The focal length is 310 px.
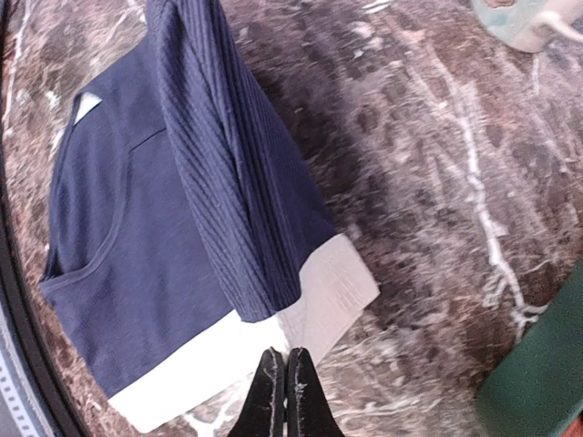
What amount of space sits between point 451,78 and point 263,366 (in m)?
0.195

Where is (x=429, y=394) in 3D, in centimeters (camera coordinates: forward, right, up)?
(15.3, 8.8, -10.6)

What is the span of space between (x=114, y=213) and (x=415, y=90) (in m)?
0.211

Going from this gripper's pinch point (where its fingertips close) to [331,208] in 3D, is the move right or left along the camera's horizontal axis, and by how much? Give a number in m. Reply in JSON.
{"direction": "right", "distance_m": 0.026}

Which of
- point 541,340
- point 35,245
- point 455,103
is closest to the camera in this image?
point 541,340

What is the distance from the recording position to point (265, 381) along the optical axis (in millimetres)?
80

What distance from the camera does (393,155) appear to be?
0.556 feet

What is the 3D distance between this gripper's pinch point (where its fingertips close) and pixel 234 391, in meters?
0.099

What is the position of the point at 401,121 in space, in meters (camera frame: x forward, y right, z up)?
(0.171, 0.070, 0.058)

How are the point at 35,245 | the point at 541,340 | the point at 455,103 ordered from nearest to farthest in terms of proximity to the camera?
the point at 541,340
the point at 455,103
the point at 35,245

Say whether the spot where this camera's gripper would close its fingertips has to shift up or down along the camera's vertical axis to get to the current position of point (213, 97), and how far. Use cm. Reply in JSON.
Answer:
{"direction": "up", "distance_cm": 8.7}

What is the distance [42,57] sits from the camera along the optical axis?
22.8 cm

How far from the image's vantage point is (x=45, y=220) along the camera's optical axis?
20.4 cm

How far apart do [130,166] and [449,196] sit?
0.664 feet

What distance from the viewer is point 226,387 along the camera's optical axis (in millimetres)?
171

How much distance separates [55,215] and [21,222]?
5.9 cm

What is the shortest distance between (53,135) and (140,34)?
0.113 meters

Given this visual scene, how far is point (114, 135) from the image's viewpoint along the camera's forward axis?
19.5 centimetres

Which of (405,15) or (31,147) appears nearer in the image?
(405,15)

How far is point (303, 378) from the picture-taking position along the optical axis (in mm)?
80

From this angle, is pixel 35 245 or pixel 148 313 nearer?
pixel 148 313

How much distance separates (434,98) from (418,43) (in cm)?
4.3

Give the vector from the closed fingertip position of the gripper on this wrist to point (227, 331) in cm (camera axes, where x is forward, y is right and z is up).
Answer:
(8.0, -3.3, -1.5)

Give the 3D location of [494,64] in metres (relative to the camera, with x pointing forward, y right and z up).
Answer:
(0.164, 0.146, 0.107)

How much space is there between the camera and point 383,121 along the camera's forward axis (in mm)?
172

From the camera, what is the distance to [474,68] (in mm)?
166
